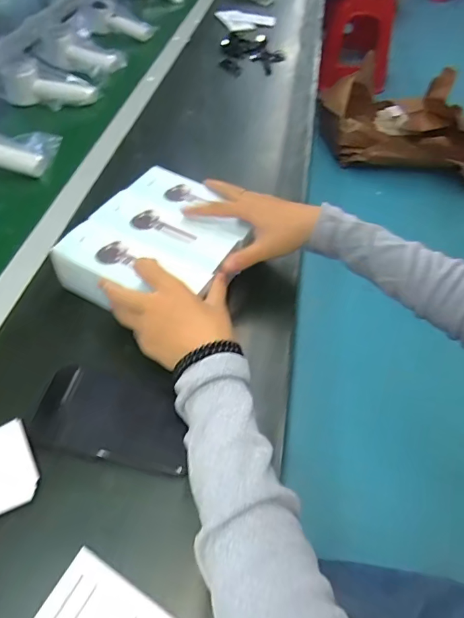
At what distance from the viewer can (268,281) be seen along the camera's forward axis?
0.527m

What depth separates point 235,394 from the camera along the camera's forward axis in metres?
0.321

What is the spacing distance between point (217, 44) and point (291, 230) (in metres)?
0.689

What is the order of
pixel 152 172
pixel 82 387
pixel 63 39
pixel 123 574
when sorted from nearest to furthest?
pixel 123 574 < pixel 82 387 < pixel 152 172 < pixel 63 39

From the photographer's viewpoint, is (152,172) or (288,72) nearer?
(152,172)

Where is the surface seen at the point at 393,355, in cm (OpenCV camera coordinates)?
(20.9, 5.8, 55.2)

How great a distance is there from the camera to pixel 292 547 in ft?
0.855

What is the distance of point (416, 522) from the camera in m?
0.545

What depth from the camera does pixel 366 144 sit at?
5.890ft

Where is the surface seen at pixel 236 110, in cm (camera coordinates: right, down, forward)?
(0.8, -34.3, 69.0)

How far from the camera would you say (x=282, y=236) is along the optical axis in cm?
42.1

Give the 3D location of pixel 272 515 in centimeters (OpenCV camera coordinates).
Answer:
(2.5, 12.6, 27.1)

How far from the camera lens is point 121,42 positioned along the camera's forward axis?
95.0 centimetres

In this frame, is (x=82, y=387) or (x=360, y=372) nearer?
(x=82, y=387)

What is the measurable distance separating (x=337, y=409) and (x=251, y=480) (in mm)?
330

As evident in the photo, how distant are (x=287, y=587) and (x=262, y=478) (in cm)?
5.8

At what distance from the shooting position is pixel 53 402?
1.277ft

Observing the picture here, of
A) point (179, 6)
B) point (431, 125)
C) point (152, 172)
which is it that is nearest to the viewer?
point (152, 172)

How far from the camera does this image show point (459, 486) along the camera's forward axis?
1.782 feet

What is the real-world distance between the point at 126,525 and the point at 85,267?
0.231 m

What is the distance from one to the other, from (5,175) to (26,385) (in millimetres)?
387

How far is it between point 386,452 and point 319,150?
1.401 meters

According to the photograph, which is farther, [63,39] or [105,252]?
[63,39]
